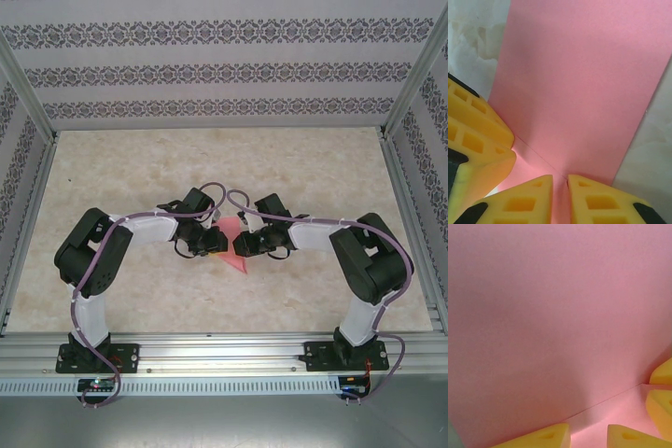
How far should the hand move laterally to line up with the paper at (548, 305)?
Centering the tool tip on the paper at (548, 305) calls for a sideways translation of 1.2 cm to the left.

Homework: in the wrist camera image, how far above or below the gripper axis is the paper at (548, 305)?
In the gripper frame, the vertical correction needed to align with the paper at (548, 305) is 5.3 cm up.

